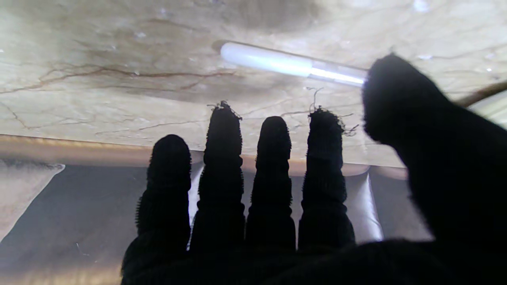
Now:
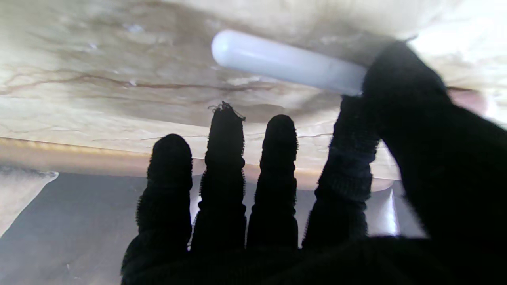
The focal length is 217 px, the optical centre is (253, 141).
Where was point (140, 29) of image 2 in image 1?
[144, 35]
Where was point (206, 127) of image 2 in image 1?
[193, 112]
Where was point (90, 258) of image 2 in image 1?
[96, 238]
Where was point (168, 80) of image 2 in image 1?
[161, 70]
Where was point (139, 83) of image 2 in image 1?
[141, 73]
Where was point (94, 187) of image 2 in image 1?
[97, 177]
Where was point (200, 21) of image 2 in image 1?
[180, 29]
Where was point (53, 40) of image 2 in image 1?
[86, 44]
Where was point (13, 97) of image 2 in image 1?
[41, 91]
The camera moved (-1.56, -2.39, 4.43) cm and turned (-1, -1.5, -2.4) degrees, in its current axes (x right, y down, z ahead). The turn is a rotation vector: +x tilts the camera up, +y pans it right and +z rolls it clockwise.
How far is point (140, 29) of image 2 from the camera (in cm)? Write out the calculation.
Match in image 1: (144, 35)
Lens distortion: small
With the camera's turn undone = (144, 35) rotated by (1, 1.5, 2.4) degrees = (155, 27)
Shift in x = 155 - 140 = 15 px
Pixels from centre = 155 - 253 = -98 px
Depth = (focal length × move right - pixels from centre × move ahead) / shift = (217 × (-1.56) - (-98) × 4.43) / 15 = (-338.52 - (-434.14)) / 15 = 95.62 / 15 = 6.4 cm
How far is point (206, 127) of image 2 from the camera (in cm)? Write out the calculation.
Match in image 1: (193, 112)
Lens distortion: small
With the camera's turn undone = (193, 112) rotated by (1, 1.5, 2.4) degrees = (200, 106)
Shift in y = 106 - 127 = -21 px
Pixels from centre = 106 - 141 = -35 px
Depth = (focal length × move down - pixels from centre × move ahead) / shift = (217 × (-2.39) - (-35) × 4.43) / (-21) = (-518.63 - (-155.05)) / (-21) = -363.58 / (-21) = 17.3 cm
